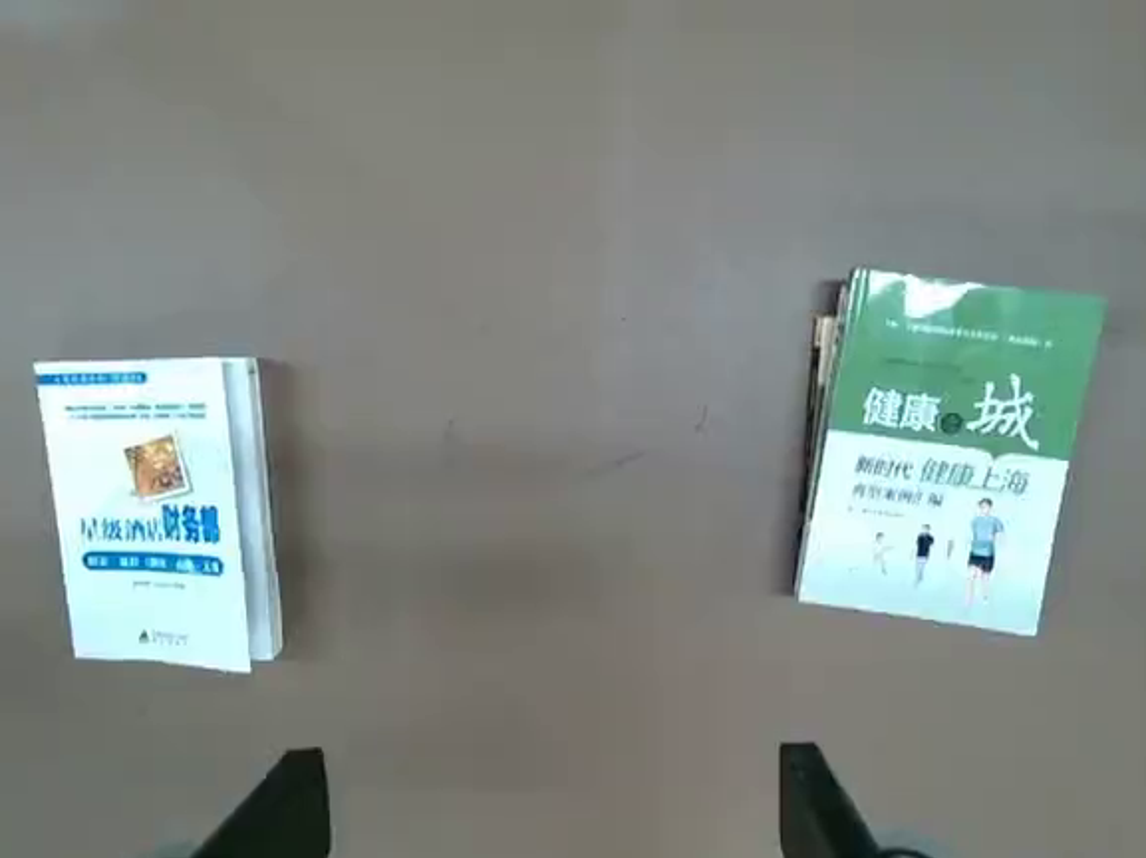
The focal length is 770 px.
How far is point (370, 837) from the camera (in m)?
0.649
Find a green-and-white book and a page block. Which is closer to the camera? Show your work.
Green-and-white book: at (950, 445), depth: about 53.7 cm
Page block: at (257, 507), depth: about 60.2 cm
Compare the depths: 53.7 < 60.2
Closer to the camera: green-and-white book
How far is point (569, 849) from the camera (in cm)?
64.1
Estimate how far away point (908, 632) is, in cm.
59.8
